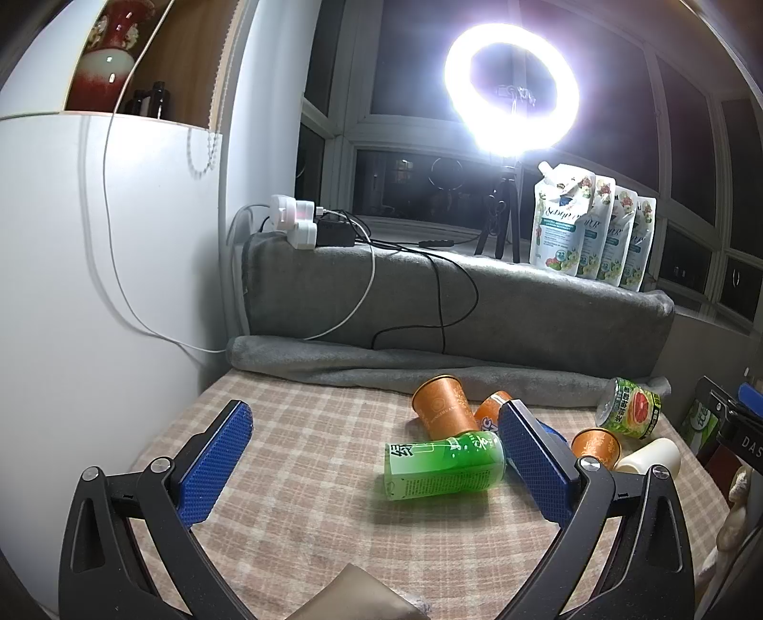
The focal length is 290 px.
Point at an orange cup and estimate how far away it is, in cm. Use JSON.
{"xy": [441, 403], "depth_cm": 32.9}
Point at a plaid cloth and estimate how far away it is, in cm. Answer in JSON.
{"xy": [300, 509], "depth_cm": 23.1}
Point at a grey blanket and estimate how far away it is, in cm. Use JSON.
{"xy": [287, 358], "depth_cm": 42.6}
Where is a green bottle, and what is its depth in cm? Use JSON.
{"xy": [470, 461], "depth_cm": 24.3}
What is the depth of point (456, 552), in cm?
19.6
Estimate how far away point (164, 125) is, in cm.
24.9
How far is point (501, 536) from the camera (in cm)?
20.7
